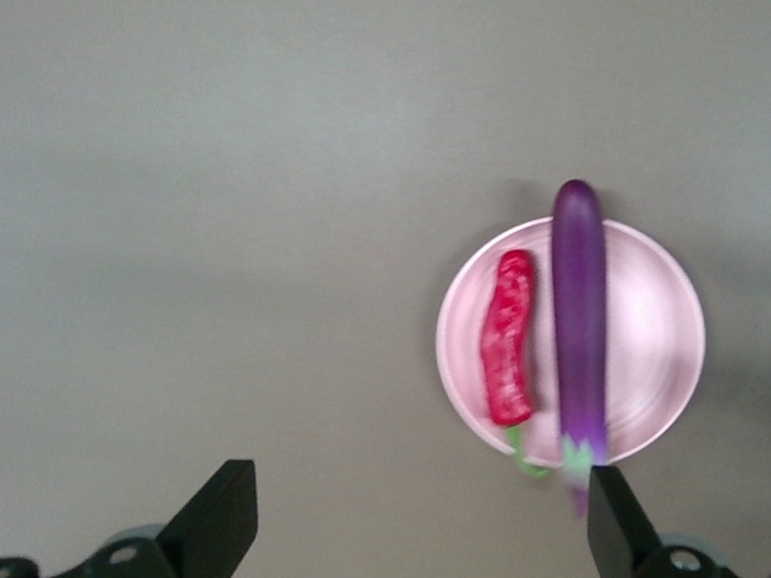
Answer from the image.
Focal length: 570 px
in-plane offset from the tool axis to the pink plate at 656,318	Right by 16.1 cm, up by 1.3 cm
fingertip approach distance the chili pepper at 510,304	25.7 cm
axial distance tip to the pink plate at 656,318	26.9 cm
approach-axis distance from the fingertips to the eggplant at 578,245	21.7 cm
